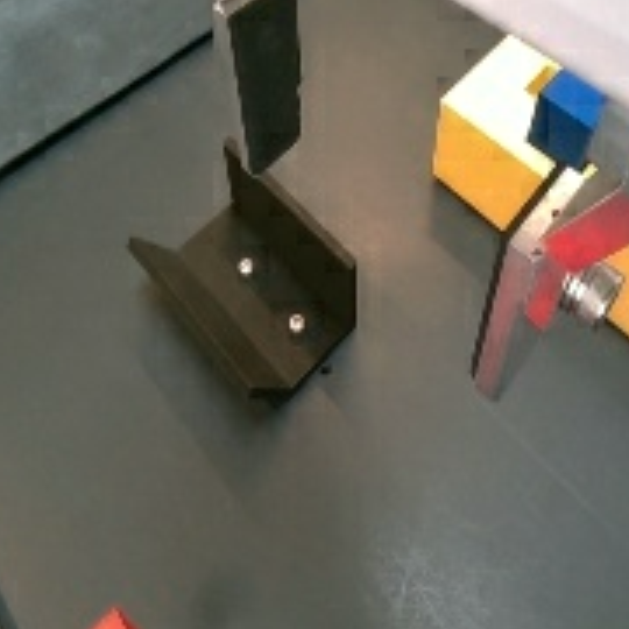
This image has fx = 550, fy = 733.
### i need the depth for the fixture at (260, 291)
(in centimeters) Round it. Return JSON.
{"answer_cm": 37}

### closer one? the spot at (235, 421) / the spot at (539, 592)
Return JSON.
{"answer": "spot at (539, 592)"}

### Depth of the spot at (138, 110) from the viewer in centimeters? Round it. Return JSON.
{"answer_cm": 48}

